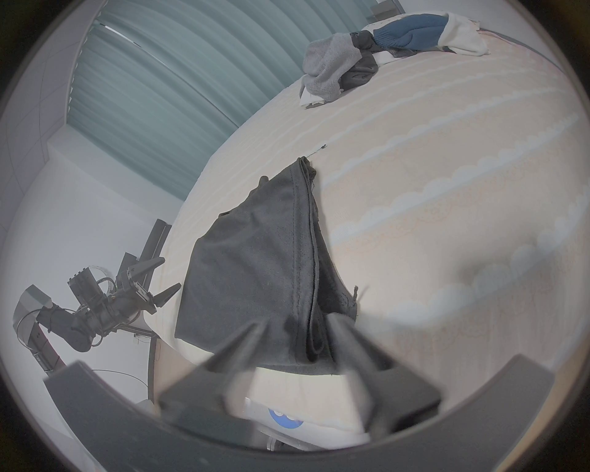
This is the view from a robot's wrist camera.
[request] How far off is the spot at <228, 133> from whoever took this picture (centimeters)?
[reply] Relative to the camera, the spot at <228, 133> sits at a depth of 138.9 centimeters.
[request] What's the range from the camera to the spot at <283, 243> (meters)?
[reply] The range from the camera to the spot at <283, 243> is 0.164 meters.
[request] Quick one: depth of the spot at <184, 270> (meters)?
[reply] In this image, the depth of the spot at <184, 270> is roughly 0.362 meters.
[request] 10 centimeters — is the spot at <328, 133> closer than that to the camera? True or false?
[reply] false
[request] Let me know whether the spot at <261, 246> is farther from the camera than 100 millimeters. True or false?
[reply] true
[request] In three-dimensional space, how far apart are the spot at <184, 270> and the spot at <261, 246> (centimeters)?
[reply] The spot at <261, 246> lies at a distance from the spot at <184, 270> of about 31.9 centimeters.
